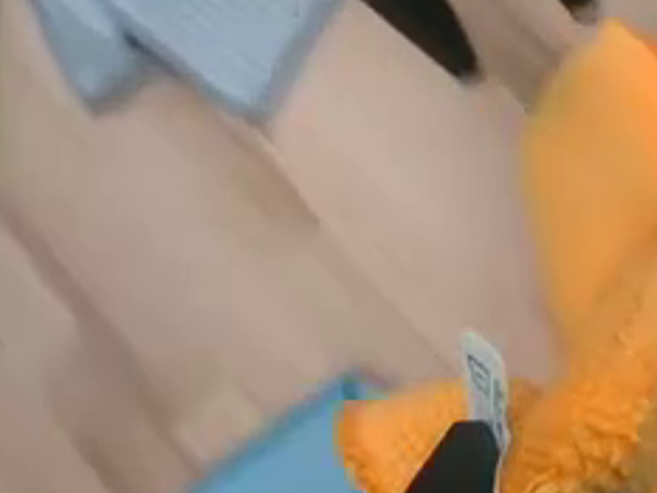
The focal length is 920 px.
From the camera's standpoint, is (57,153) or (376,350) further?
(57,153)

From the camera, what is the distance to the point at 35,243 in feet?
1.758

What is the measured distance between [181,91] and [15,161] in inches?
4.50

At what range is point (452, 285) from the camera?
43.2 centimetres

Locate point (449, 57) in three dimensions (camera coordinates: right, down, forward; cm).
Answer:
(3.1, -4.8, 23.3)

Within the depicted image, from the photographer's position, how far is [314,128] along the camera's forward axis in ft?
1.555

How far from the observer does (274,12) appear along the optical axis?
485mm

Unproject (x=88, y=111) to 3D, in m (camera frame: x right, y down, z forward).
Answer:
(-0.132, -0.075, 0.533)

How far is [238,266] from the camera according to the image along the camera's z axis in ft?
1.577

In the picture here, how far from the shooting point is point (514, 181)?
426 mm

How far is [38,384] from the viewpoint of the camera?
20.55 inches

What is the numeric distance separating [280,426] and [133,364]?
9.4cm

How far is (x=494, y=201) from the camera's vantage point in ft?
1.408

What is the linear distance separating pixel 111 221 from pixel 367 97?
0.161m

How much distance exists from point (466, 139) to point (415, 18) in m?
0.216

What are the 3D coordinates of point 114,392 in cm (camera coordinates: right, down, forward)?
(-11.4, 8.0, 50.1)

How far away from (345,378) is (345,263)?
58 mm

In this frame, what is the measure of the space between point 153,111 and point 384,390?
0.203 meters

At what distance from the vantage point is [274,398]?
1.514 feet
